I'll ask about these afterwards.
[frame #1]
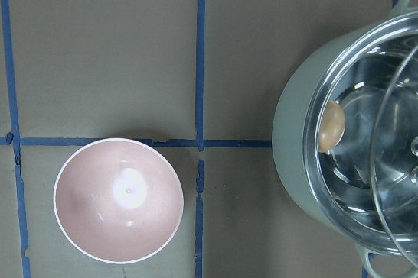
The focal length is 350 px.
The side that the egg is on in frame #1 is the right.
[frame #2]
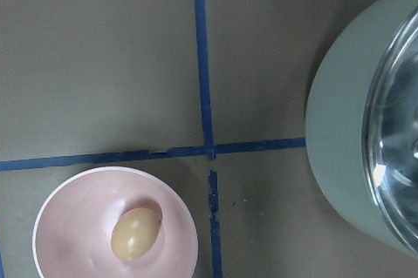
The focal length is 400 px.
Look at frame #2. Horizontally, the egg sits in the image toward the left.
